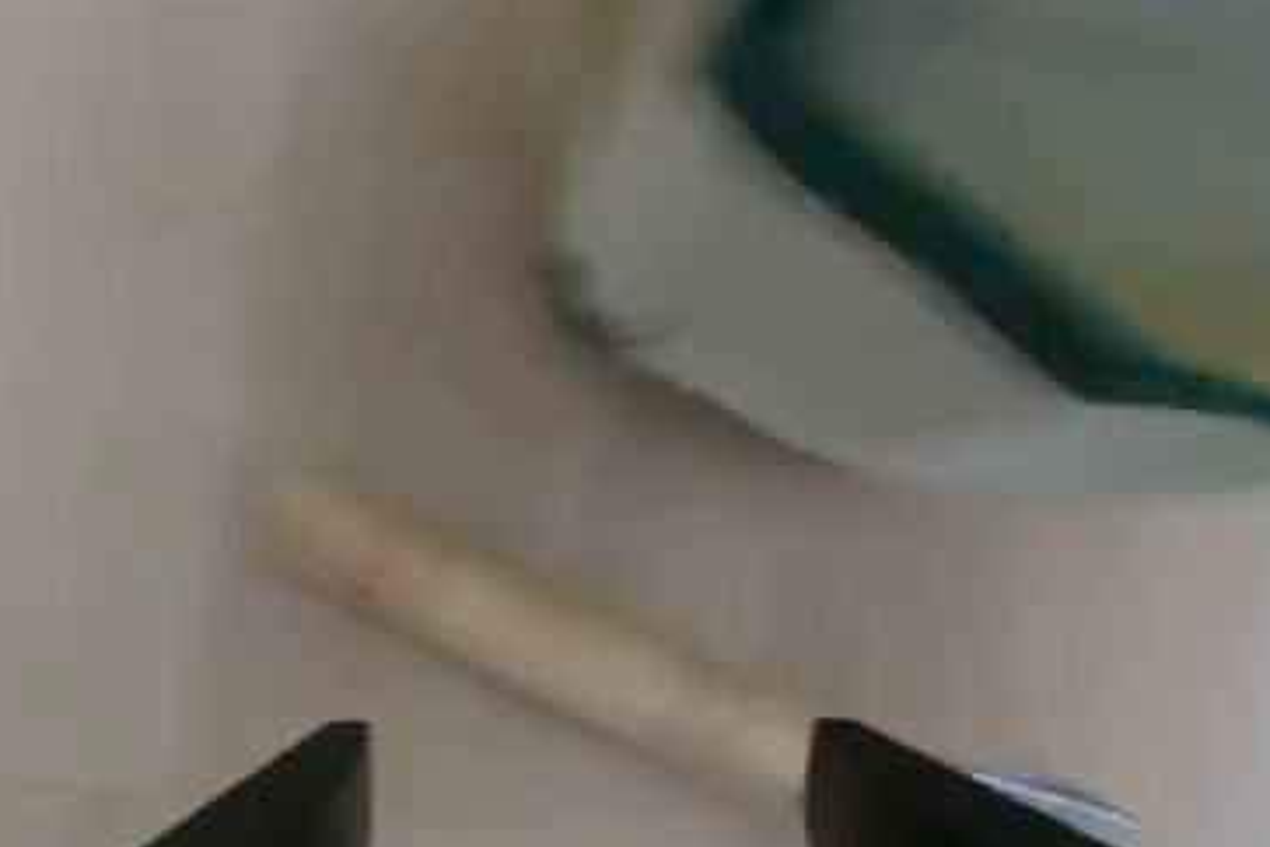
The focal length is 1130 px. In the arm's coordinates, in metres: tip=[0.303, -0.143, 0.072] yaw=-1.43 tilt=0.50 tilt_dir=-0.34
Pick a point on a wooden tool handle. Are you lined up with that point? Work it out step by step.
Wooden tool handle: pixel (558, 649)
Going straight down, the gripper lands at: (430, 720)
Offset right in the image: about 0.019 m
Offset up in the image: about 0.011 m
Image right, in the arm's axes = (cos(yaw), sin(yaw)) = (cos(-1.43), sin(-1.43)) = (0.140, -0.990)
Image up, in the arm's axes = (-sin(yaw), cos(yaw)) = (0.990, 0.140)
Move = offset right * image right + offset up * image up = 0.019 * (0.140, -0.990) + 0.011 * (0.990, 0.140) = (0.014, -0.017) m
Target = tip + move = (0.303, -0.143) + (0.014, -0.017) = (0.317, -0.160) m
Distance to move = sqrt(0.014^2 + (-0.017)^2) = 0.022 m
Lined up (within 0.02 m)? 0.022 >= 0.02, so no
